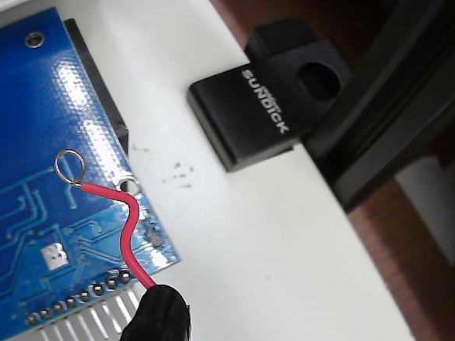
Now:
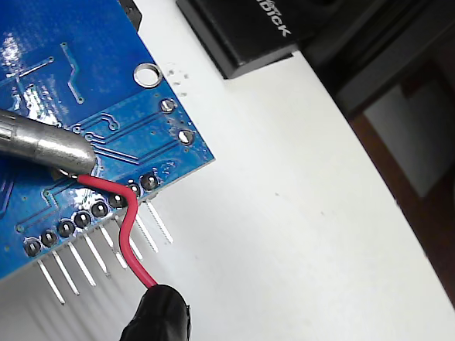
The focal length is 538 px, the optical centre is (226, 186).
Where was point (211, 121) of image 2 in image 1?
[213, 210]
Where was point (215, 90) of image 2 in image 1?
[216, 182]
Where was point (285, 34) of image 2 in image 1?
[283, 131]
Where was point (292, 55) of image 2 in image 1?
[292, 148]
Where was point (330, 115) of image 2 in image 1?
[326, 205]
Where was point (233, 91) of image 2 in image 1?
[234, 183]
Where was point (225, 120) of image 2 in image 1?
[226, 210]
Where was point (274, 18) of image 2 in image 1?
[273, 116]
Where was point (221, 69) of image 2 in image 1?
[224, 163]
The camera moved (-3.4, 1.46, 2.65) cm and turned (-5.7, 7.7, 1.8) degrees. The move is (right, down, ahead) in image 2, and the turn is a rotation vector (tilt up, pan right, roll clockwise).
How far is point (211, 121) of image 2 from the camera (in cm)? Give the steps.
In image 1: (213, 210)
Lens distortion: small
Without the rotation = (213, 210) rotated by (5.7, -7.7, -1.8) degrees = (140, 158)
Parallax in x = 140 - 211 = -71 px
Pixels from centre = 140 - 226 = -86 px
Depth = (focal length * move right - pixels from centre * move ahead) / parallax = (538 * (-3.4) - (-86) * 2.65) / (-71) = (-1829.2 - (-227.9)) / (-71) = -1601.3 / (-71) = 22.6 cm
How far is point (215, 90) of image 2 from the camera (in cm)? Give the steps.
In image 1: (216, 182)
Lens distortion: small
Without the rotation = (216, 182) rotated by (5.7, -7.7, -1.8) degrees = (142, 129)
Parallax in x = 142 - 215 = -73 px
Pixels from centre = 142 - 226 = -84 px
Depth = (focal length * move right - pixels from centre * move ahead) / parallax = (538 * (-3.4) - (-84) * 2.65) / (-73) = (-1829.2 - (-222.6)) / (-73) = -1606.6 / (-73) = 22.0 cm
